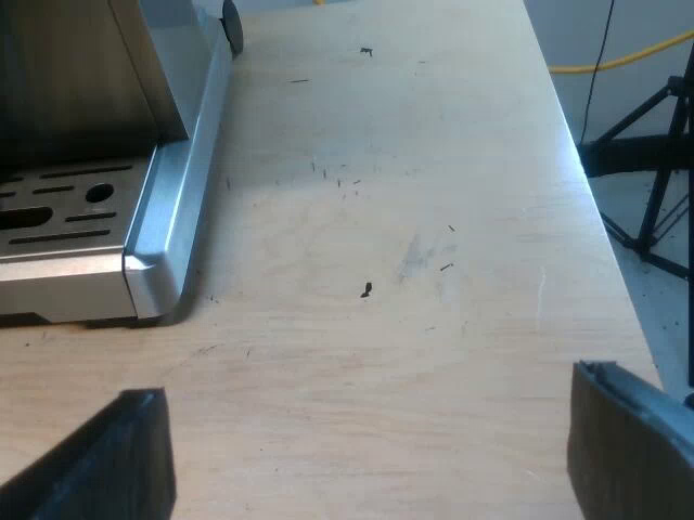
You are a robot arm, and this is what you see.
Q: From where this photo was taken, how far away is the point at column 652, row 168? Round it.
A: 61 in
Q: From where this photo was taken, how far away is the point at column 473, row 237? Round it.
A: 18 in
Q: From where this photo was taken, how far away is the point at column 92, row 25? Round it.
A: 17 in
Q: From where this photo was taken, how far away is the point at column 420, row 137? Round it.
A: 21 in
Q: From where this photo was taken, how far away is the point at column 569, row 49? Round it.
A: 44 in
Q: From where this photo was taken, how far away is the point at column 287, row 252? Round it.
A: 19 in
